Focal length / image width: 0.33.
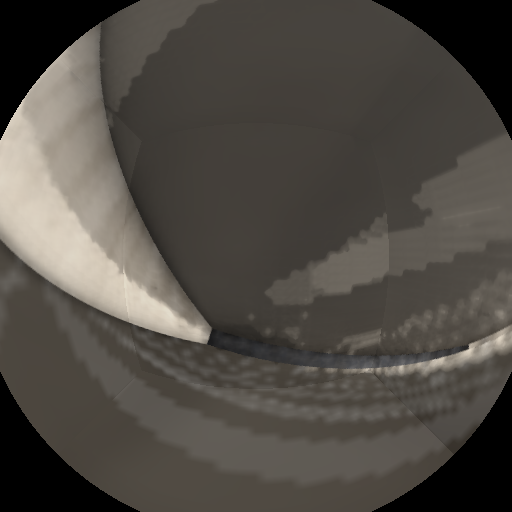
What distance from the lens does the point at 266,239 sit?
12.9cm

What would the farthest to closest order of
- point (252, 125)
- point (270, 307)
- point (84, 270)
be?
1. point (270, 307)
2. point (84, 270)
3. point (252, 125)

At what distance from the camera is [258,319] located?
36.9 centimetres

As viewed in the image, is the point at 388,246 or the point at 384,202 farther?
the point at 388,246

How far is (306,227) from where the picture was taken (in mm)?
108

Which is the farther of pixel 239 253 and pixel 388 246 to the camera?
pixel 239 253

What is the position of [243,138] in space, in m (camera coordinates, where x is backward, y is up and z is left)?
(-0.068, 0.057, 0.006)

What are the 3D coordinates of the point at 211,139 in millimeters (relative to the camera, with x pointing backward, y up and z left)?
(-71, 60, 23)

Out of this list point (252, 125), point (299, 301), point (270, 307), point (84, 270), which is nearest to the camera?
point (252, 125)

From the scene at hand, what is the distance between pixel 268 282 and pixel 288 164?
0.138 metres

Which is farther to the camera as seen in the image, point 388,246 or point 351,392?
point 388,246

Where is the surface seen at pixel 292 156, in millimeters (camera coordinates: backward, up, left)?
(-71, 48, -18)

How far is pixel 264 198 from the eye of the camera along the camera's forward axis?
97mm

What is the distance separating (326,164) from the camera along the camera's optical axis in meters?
0.069

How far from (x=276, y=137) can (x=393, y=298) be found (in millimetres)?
215

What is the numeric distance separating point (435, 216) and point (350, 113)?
85 mm

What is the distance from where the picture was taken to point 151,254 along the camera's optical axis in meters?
0.182

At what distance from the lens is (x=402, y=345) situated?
45.9 cm

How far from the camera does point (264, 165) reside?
79mm

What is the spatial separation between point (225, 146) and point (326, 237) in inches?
3.40

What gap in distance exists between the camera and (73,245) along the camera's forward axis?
2.67 inches

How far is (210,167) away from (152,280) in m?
0.179

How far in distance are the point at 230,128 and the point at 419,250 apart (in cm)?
15.4
